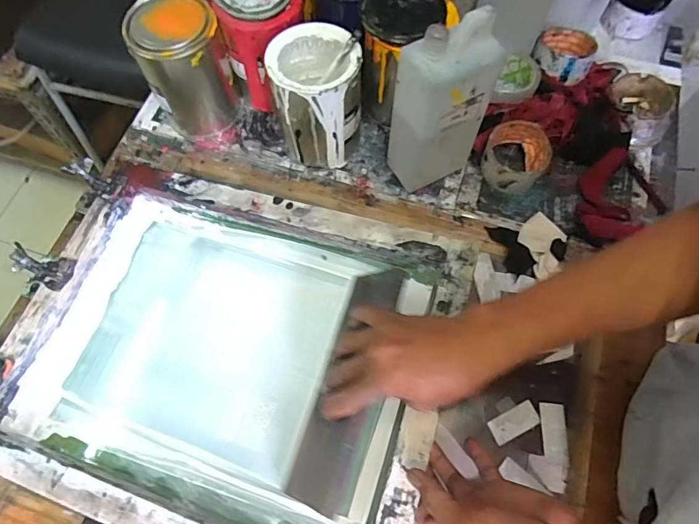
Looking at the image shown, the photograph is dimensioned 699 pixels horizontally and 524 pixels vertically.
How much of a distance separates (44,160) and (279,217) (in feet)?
4.00

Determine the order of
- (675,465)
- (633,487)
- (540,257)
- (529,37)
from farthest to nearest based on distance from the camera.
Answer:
1. (529,37)
2. (540,257)
3. (633,487)
4. (675,465)

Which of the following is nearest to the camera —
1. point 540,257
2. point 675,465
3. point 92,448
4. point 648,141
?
point 675,465

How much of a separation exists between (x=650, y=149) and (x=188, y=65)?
24.52 inches

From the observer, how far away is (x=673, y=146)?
0.63m

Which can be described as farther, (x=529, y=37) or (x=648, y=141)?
(x=529, y=37)

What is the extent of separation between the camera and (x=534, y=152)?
2.010 ft

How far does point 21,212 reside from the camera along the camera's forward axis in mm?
1493

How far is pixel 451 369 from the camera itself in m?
0.36

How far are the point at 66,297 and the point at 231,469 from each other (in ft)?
0.89

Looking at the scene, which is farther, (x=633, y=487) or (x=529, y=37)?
(x=529, y=37)

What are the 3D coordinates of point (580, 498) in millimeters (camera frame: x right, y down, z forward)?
(234, 239, 462)

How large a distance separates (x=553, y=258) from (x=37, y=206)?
1.60m

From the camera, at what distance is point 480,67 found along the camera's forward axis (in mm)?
453

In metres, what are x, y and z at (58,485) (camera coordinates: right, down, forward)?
(-0.271, 0.208, 0.425)

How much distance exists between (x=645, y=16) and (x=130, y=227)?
2.614 feet

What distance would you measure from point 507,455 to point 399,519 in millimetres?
165

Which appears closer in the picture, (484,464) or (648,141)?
(484,464)

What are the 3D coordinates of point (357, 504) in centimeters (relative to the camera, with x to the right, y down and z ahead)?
(0.7, 22.6, 42.5)

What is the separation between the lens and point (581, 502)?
46.1 centimetres

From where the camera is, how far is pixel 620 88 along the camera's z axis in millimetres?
651

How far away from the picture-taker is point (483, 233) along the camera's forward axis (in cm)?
58.5

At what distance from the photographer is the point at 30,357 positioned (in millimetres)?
492
